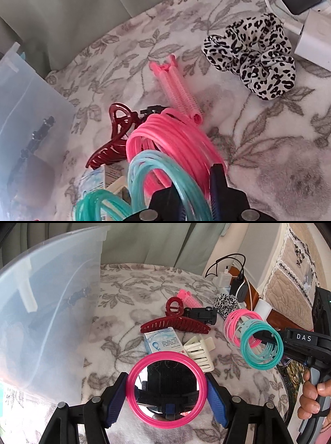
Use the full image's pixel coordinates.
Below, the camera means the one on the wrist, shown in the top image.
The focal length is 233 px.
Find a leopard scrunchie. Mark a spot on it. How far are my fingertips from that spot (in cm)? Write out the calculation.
Where the fingertips would meet: at (197, 172), depth ≈ 12.9 cm
Leopard scrunchie: at (252, 56), depth ≈ 21.7 cm
Forward = object depth − fingertip depth = 21.7 − 12.9 = 8.8 cm
Right of the fingertips ≈ 5.4 cm
Down from the fingertips ≈ -8.6 cm
Total distance = √(forward² + right² + down²) = √(8.8² + 5.4² + (-8.6)²) = 13.4 cm
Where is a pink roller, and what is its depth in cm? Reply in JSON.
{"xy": [178, 84], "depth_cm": 25.4}
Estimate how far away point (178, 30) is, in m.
0.35
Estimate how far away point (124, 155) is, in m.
0.24
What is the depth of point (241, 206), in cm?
8.6
